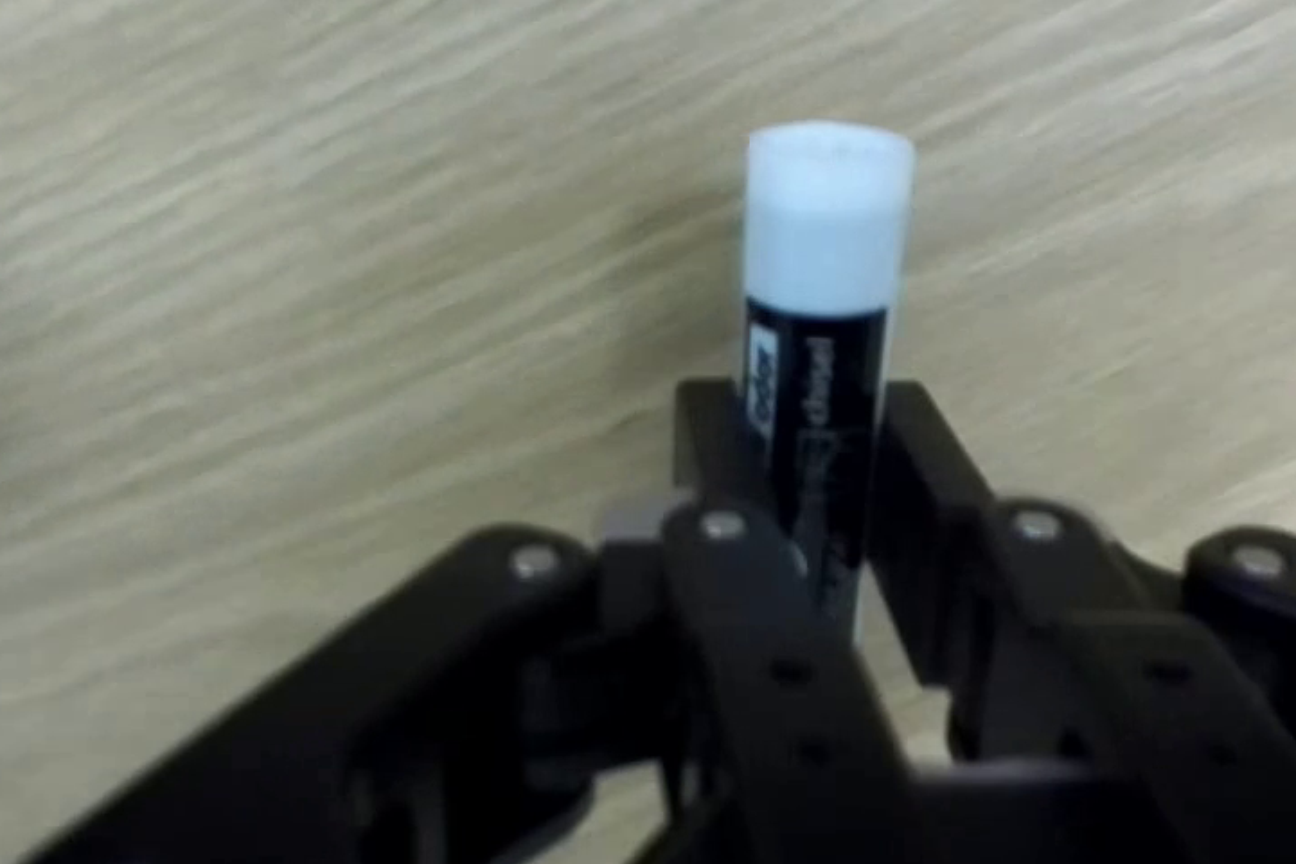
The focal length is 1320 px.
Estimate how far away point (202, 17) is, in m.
0.18
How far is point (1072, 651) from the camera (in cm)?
10.1
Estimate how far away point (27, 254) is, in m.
0.18
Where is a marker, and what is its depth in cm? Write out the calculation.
Pixel: (831, 167)
Edges: (741, 366), (880, 380)
Apparent size = √((880 − 741)² + (380 − 366)²) = 140 px
Real size ≈ 1.6 cm
Distance from the camera = focal length × real size / apparent size = 1320 × 1.6 / 140 = 15.1 cm
